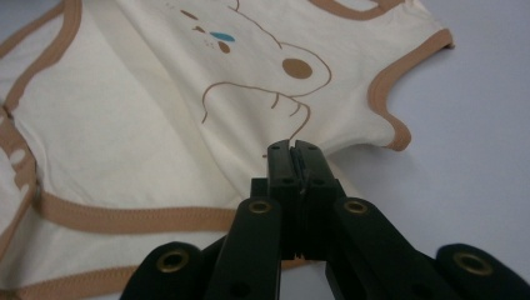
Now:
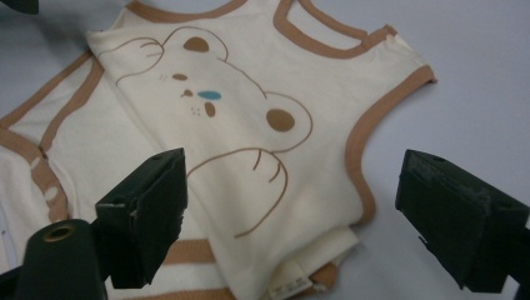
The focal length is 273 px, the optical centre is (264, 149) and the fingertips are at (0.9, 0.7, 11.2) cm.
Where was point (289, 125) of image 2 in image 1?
[306, 74]
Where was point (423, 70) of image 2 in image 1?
[442, 34]
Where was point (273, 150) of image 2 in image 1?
[291, 95]
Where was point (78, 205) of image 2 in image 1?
[49, 168]
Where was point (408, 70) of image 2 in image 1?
[427, 34]
